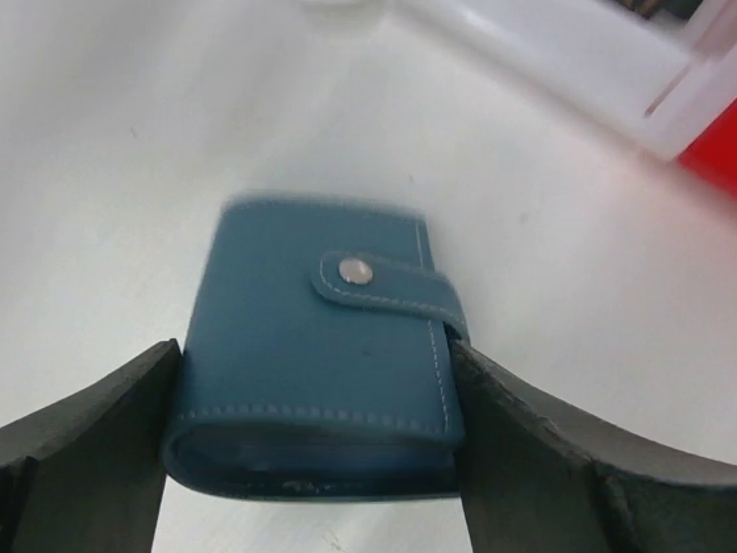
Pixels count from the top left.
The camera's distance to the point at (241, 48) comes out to 0.23 meters.
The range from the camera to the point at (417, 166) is 0.22 meters.
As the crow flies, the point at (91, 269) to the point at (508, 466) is 0.18 meters.
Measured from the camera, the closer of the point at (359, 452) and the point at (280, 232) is the point at (359, 452).
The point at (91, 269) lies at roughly 0.22 meters from the camera.
